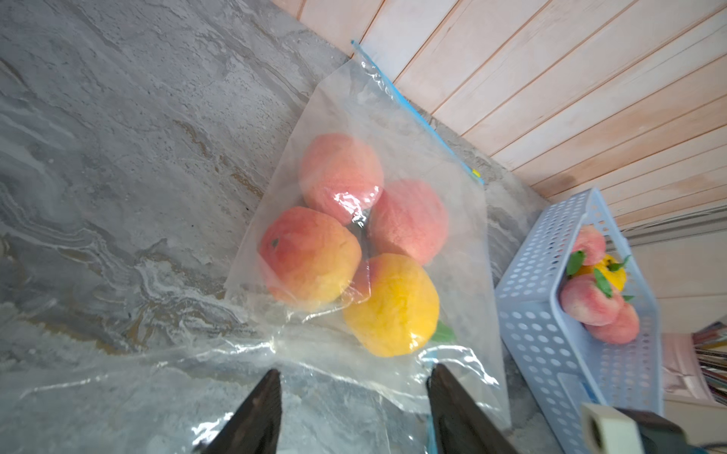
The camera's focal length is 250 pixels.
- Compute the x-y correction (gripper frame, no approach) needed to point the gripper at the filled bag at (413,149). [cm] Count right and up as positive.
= 7.5, 2.7
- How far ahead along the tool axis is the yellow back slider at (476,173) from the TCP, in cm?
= 33.6
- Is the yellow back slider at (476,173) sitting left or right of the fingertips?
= right
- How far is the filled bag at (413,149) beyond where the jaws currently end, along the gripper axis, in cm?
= 28.3
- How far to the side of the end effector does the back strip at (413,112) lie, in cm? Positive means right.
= 7.8
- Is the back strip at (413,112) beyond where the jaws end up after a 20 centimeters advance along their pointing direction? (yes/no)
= Yes
